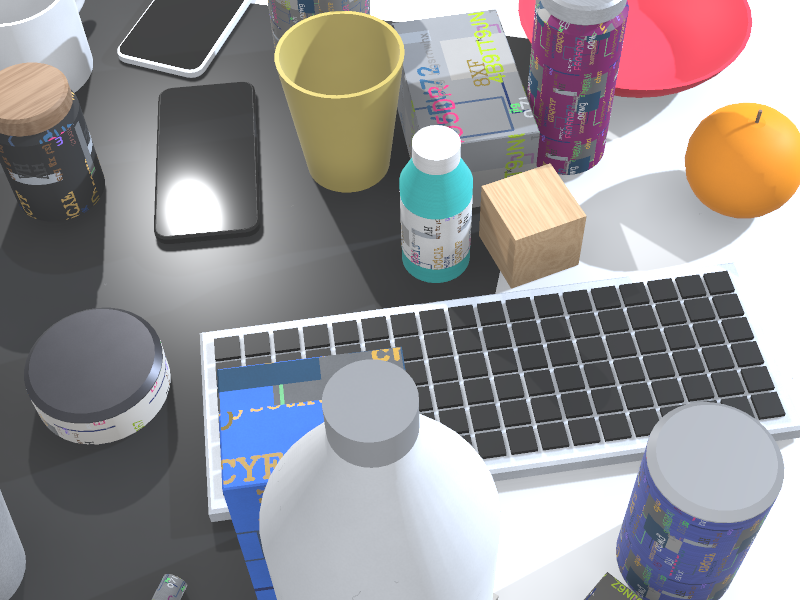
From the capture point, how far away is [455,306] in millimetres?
736

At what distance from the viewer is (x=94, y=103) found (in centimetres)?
87.8

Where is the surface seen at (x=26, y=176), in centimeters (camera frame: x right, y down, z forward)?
(-25.2, -8.3, 76.2)

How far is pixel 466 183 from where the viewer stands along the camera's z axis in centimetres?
70.7

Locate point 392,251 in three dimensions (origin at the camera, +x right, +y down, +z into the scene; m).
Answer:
(-0.005, -0.034, 0.782)

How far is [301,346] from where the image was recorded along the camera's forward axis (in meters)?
0.72

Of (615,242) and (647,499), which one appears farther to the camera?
(615,242)

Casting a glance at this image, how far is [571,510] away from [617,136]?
1.024 feet

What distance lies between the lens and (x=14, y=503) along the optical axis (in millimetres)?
674

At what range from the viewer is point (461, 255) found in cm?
75.2

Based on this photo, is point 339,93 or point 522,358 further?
point 339,93

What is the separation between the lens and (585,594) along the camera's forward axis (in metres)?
0.63

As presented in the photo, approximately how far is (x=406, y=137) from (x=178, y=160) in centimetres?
16.9

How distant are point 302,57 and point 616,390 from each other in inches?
12.42

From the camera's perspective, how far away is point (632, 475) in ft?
2.22

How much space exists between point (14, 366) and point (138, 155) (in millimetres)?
195

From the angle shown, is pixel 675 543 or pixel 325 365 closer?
pixel 325 365
